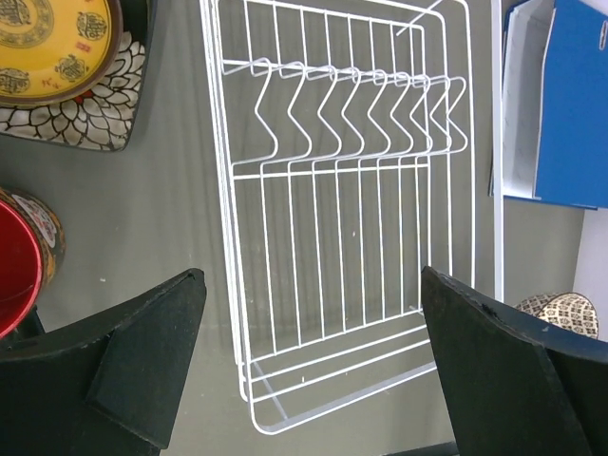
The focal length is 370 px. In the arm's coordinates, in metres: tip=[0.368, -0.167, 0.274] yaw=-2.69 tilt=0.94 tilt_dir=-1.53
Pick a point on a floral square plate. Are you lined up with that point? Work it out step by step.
Floral square plate: at (85, 119)
Where the gripper would land if lowered vertically: (191, 240)
Gap right in the image ≈ -0.089 m
Gap up in the image ≈ 0.107 m
Image right, in the arm's axes = (cos(yaw), sin(yaw)) = (cos(-2.69), sin(-2.69)) = (-0.900, -0.436)
Image up, in the arm's axes = (-sin(yaw), cos(yaw)) = (0.436, -0.900)
Move = gap right × image right + gap up × image up = -0.089 × (-0.900, -0.436) + 0.107 × (0.436, -0.900) = (0.127, -0.057) m
Target = tip + move = (0.368, -0.167) + (0.127, -0.057) = (0.495, -0.224) m
Length of the move = √(0.127² + (-0.057)²) = 0.139 m
Lined up (within 0.02 m)? 0.139 ≥ 0.02, so no
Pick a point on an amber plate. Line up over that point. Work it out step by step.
Amber plate: at (47, 43)
Where the gripper would land if lowered vertically: (191, 240)
Gap right in the image ≈ -0.115 m
Gap up in the image ≈ 0.165 m
Image right, in the arm's axes = (cos(yaw), sin(yaw)) = (cos(-2.69), sin(-2.69)) = (-0.900, -0.436)
Image up, in the arm's axes = (-sin(yaw), cos(yaw)) = (0.436, -0.900)
Move = gap right × image right + gap up × image up = -0.115 × (-0.900, -0.436) + 0.165 × (0.436, -0.900) = (0.175, -0.098) m
Target = tip + move = (0.368, -0.167) + (0.175, -0.098) = (0.543, -0.265) m
Length of the move = √(0.175² + (-0.098)²) = 0.201 m
Already lined up (within 0.02 m)? 0.201 ≥ 0.02, so no
